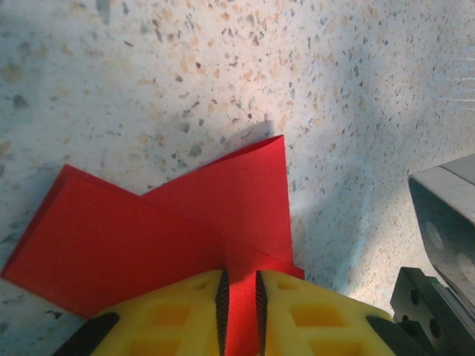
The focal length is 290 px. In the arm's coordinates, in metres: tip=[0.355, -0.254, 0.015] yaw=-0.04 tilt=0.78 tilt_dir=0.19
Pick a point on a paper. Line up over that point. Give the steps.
Paper: pixel (185, 222)
Going straight down, the gripper lands at: (236, 280)
Error right in the image ≈ -0.018 m
Error up in the image ≈ 0.026 m
Image right, in the arm's axes = (cos(yaw), sin(yaw)) = (cos(-0.04), sin(-0.04)) = (0.999, -0.040)
Image up, in the arm's axes = (-sin(yaw), cos(yaw)) = (0.040, 0.999)
Move = error right * image right + error up * image up = -0.018 * (0.999, -0.040) + 0.026 * (0.040, 0.999) = (-0.017, 0.027) m
Goal = tip + move = (0.355, -0.254) + (-0.017, 0.027) = (0.338, -0.227) m
Distance to move = sqrt((-0.017)^2 + 0.027^2) = 0.032 m
Lined up already (within 0.02 m)? 0.032 >= 0.02, so no
